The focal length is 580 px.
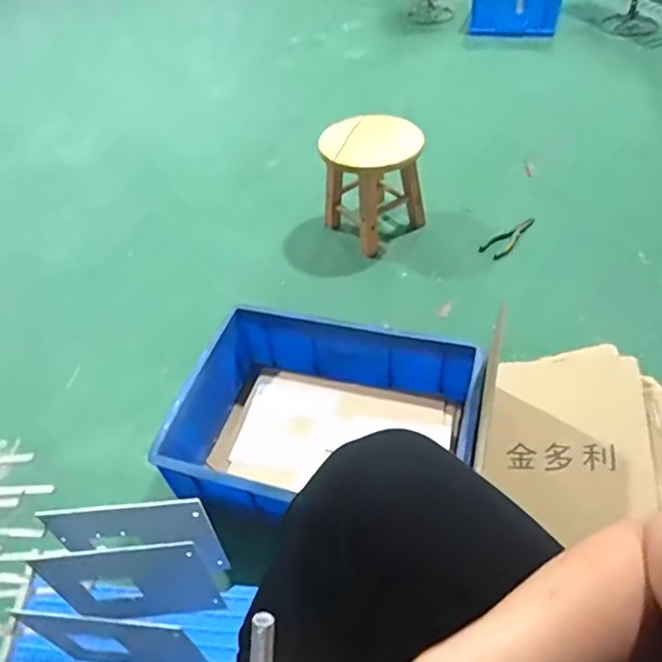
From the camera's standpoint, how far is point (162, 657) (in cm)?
65.9

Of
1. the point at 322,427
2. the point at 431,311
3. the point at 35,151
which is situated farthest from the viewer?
the point at 35,151

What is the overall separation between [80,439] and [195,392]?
4.047 feet

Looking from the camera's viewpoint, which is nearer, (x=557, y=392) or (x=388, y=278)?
(x=557, y=392)

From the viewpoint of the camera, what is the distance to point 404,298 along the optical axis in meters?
1.491

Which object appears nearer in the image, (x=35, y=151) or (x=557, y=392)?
(x=557, y=392)

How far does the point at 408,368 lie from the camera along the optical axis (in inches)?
43.53

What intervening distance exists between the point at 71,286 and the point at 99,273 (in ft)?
0.338

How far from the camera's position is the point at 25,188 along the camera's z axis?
1.946m

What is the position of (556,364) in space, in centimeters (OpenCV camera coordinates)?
(42.3, 6.3, 109.3)

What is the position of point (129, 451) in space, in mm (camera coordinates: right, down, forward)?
(-730, 436, 2107)

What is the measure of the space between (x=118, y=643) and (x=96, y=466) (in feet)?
5.135

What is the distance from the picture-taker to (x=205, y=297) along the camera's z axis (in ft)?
6.765

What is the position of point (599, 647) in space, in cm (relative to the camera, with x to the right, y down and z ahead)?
(14.3, 16.8, 30.9)

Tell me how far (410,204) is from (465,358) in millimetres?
719

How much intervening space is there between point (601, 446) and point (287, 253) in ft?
3.167

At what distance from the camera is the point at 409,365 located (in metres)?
1.099

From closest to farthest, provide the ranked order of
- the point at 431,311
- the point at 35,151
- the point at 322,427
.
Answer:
the point at 322,427
the point at 431,311
the point at 35,151

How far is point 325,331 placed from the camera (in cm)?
112.4

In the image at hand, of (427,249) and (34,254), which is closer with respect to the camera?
(427,249)

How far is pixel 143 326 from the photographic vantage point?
205.6 centimetres

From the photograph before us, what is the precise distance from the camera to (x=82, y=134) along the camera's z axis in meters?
1.944

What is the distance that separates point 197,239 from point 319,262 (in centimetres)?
63.6
